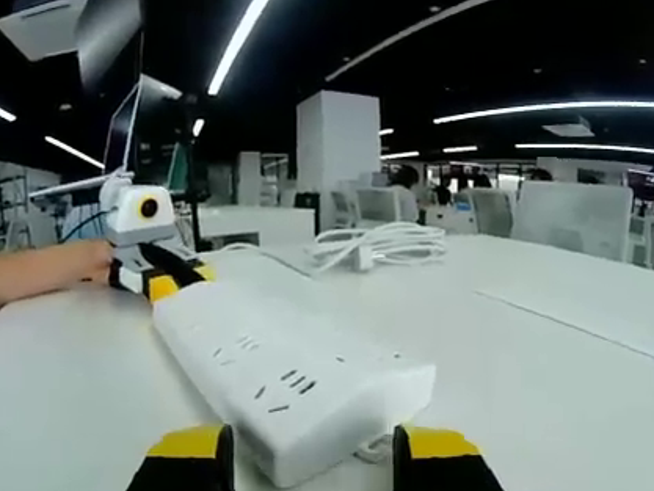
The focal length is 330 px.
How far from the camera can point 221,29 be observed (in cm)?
304.3

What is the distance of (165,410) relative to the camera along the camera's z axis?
0.477ft

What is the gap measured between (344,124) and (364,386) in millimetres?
5212

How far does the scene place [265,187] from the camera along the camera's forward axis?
572.4cm

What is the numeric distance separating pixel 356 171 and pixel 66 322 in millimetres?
4955

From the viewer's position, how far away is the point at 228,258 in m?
0.59

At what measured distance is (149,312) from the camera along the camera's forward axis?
11.77 inches

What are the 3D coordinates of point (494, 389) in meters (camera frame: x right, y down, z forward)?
(0.098, 0.080, 0.160)

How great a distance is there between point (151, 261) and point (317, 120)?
5013 mm

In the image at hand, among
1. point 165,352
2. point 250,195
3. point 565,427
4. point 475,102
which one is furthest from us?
point 250,195

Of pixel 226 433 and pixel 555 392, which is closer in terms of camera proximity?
pixel 226 433

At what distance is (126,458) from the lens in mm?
104

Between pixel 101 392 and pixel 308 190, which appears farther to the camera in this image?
pixel 308 190

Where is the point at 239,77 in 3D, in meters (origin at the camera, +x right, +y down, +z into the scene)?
(-1.302, -2.624, 4.522)

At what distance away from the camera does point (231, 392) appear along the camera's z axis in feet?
0.43

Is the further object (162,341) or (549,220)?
(549,220)

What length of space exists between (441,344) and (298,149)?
5426 mm

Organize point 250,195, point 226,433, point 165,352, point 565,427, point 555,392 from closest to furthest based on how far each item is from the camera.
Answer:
point 226,433 < point 565,427 < point 555,392 < point 165,352 < point 250,195

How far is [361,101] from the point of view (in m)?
5.01

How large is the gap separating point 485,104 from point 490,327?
17.371ft

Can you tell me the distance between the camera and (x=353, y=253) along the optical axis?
45.8cm

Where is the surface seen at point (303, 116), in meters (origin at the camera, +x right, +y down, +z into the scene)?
(-0.371, -2.152, 5.225)

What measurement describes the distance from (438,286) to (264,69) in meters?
4.85
